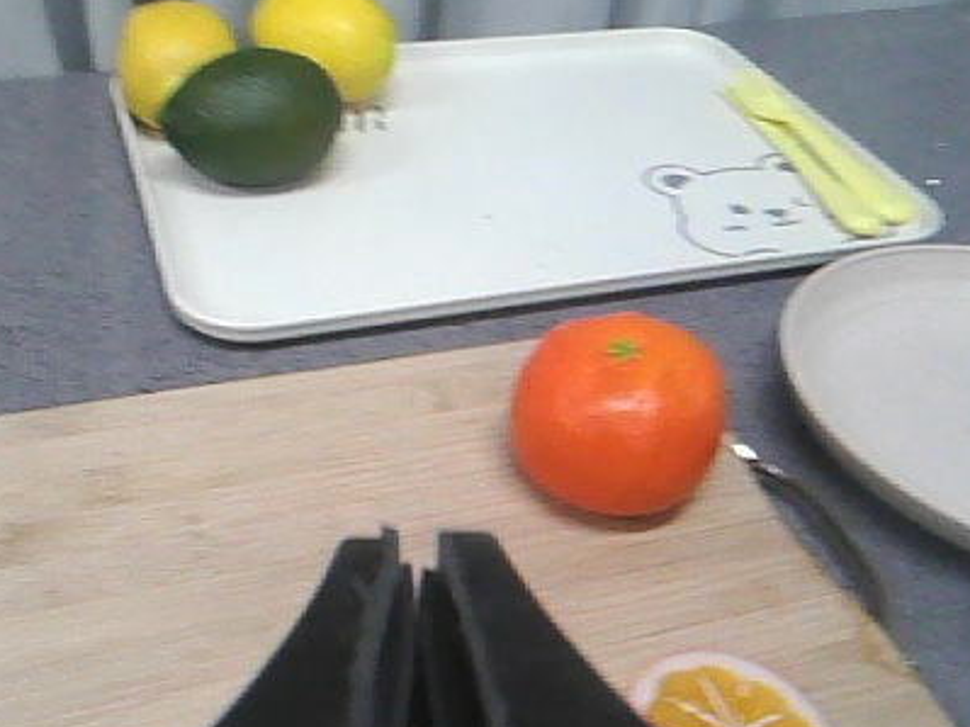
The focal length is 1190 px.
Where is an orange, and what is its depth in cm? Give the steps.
Position in the image: (621, 395)
Edge pixels: (520, 380), (718, 446)
Apparent size = sqrt((718 - 520)^2 + (446 - 380)^2) = 209 px
Actual size ≈ 6.6 cm
Distance from the camera = focal length * actual size / apparent size = 1190 * 6.6 / 209 = 37.6 cm
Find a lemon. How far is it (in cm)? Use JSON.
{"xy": [312, 18], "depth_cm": 62.1}
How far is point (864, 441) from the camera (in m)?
0.46
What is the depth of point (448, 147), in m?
0.64
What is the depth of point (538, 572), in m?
0.38
